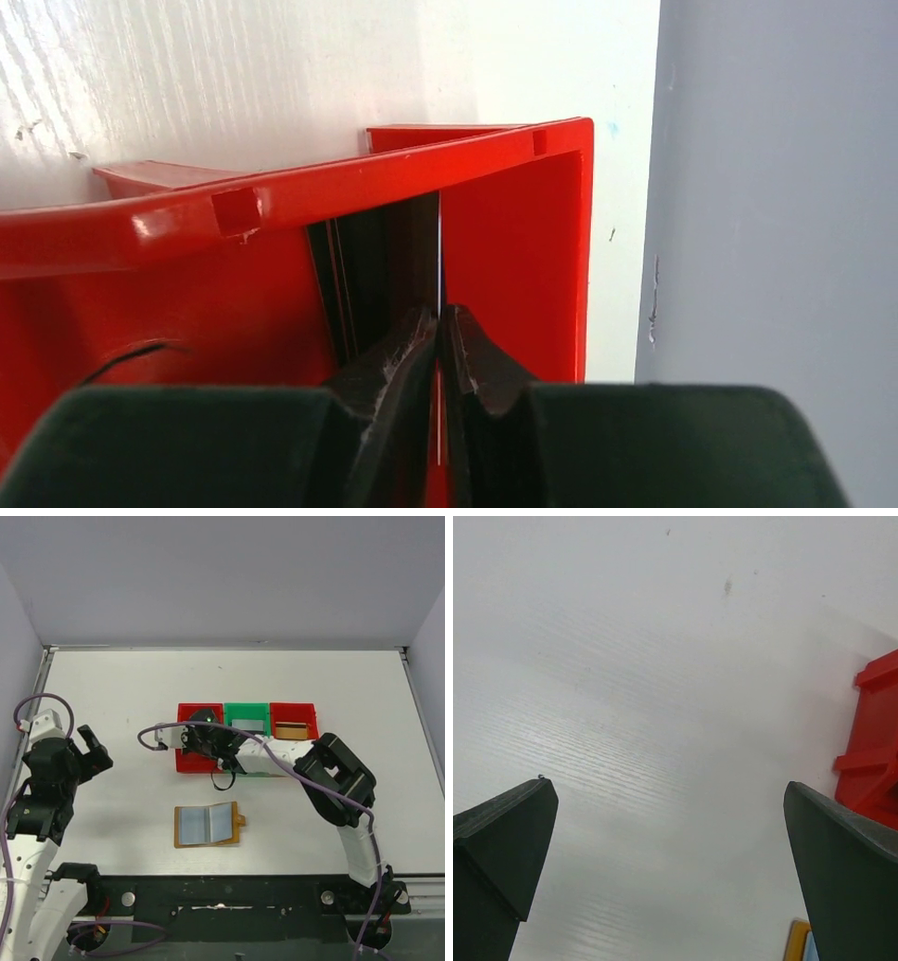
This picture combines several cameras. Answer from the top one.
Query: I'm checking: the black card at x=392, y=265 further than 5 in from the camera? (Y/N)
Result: Y.
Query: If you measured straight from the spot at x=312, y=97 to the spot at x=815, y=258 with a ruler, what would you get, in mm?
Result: 409
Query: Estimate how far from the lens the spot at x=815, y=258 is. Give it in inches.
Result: 14.5
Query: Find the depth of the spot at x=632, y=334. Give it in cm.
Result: 44.8
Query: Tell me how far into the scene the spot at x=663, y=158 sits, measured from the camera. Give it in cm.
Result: 42.0
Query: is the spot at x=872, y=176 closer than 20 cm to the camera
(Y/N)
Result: N.
